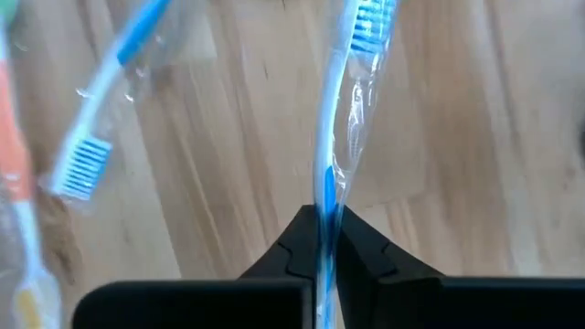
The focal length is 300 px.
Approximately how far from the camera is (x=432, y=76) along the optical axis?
14.2 centimetres

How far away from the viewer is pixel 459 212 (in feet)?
0.476

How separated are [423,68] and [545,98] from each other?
0.208ft

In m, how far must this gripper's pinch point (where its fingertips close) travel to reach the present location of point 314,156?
0.037

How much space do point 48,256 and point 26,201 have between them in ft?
0.088

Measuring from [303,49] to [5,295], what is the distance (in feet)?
0.569

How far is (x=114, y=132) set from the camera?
135 mm

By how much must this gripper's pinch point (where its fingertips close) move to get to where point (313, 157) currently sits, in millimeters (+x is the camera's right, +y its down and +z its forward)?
(-3, -21, 31)

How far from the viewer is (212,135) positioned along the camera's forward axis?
5.43 inches

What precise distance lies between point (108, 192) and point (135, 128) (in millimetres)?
32

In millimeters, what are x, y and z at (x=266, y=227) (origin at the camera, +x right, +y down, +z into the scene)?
(-15, 30, 141)

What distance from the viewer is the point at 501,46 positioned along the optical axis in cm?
14.3

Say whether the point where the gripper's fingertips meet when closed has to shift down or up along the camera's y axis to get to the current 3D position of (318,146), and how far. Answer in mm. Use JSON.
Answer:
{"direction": "up", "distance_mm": 27}

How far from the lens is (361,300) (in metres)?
0.065

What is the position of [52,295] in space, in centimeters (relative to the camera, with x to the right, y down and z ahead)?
(-11.3, 6.1, 13.5)

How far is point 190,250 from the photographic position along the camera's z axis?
13.9cm

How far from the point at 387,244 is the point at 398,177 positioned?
76 mm

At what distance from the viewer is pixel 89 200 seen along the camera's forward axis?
135 millimetres

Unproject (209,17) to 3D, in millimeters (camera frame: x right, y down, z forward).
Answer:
(-41, -67, 136)

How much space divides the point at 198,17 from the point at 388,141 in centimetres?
10.6

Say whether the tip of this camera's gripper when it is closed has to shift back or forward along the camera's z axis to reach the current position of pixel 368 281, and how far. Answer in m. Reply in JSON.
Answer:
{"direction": "back", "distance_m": 0.049}

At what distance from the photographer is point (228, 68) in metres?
0.137
